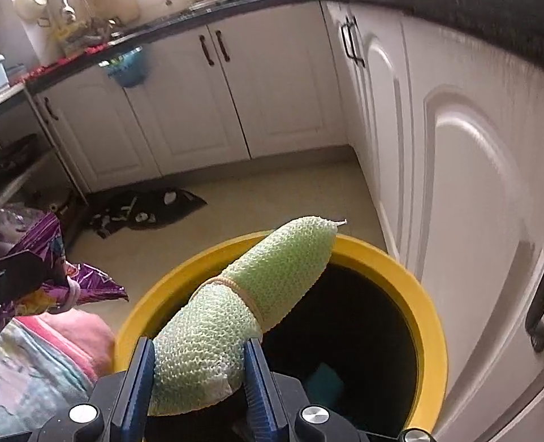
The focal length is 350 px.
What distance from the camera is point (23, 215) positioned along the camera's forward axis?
110.4cm

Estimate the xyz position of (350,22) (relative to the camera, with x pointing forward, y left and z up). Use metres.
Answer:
(0.715, -0.207, 0.468)

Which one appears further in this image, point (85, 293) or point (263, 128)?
point (263, 128)

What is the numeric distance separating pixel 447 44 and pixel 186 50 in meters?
1.106

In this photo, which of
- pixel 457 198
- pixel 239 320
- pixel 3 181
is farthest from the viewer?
pixel 3 181

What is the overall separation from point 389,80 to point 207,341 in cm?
58.8

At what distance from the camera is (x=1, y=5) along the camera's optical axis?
44.55 inches

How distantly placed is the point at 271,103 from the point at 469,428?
1.233 meters

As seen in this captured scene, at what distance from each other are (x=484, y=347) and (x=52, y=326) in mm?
404

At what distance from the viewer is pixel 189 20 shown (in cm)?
109.0

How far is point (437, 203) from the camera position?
0.427m

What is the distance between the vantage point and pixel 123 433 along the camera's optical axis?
0.063 metres

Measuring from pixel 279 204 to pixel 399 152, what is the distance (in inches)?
29.34

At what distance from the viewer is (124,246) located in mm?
1311

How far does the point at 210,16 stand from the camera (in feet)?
3.554

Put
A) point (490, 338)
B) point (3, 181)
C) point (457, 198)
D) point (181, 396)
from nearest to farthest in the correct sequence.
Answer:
point (181, 396) → point (490, 338) → point (457, 198) → point (3, 181)

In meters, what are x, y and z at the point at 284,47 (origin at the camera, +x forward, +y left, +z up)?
(1.156, -0.071, 0.632)

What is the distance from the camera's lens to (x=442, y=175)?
1.289 ft

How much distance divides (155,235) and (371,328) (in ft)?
3.803

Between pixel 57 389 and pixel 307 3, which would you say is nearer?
pixel 57 389

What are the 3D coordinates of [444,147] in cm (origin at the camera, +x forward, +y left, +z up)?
(36.9, -20.7, 9.0)

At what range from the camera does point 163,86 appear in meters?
1.249

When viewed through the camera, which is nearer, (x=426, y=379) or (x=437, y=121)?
(x=426, y=379)
